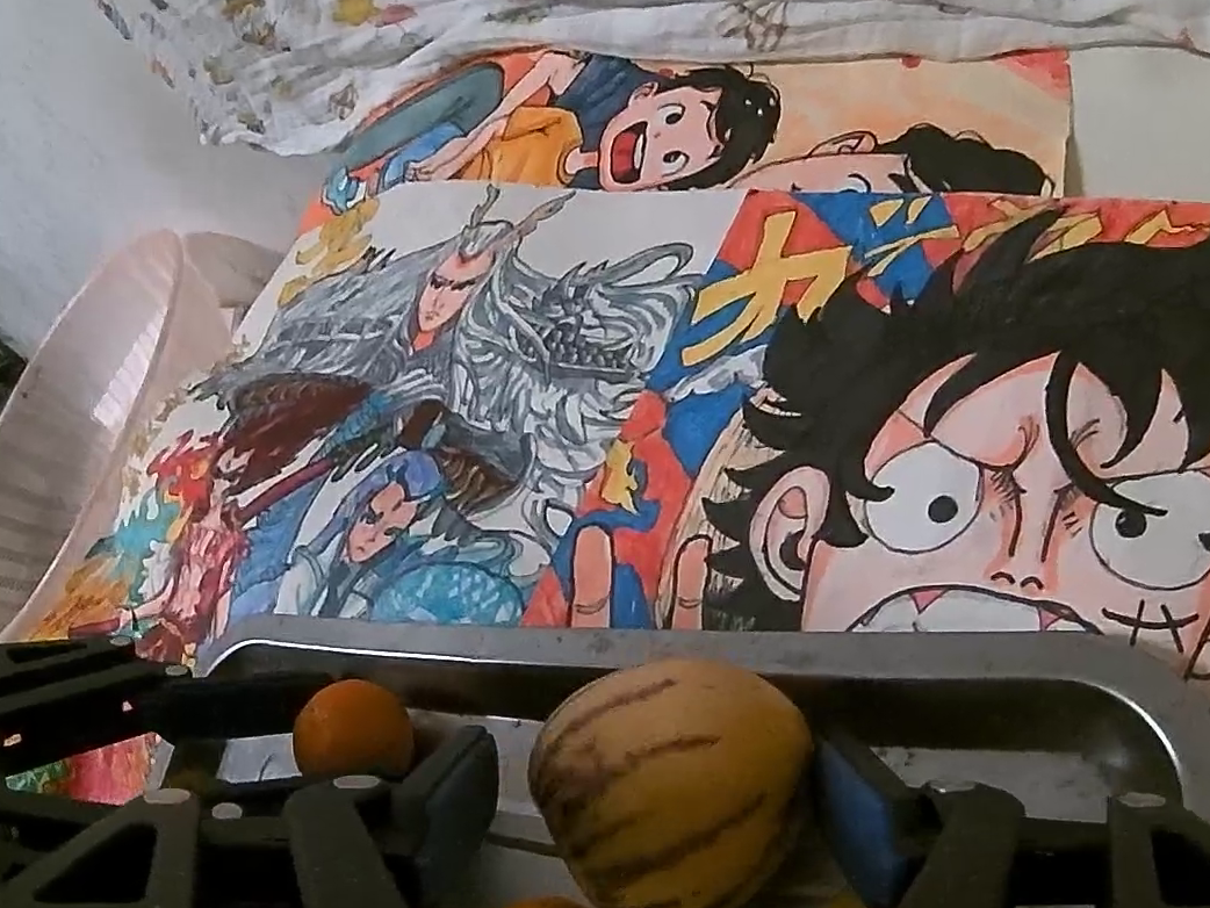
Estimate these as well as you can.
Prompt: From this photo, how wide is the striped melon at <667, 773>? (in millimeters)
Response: approximately 41 mm

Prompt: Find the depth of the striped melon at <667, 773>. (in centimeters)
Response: approximately 11.7 cm

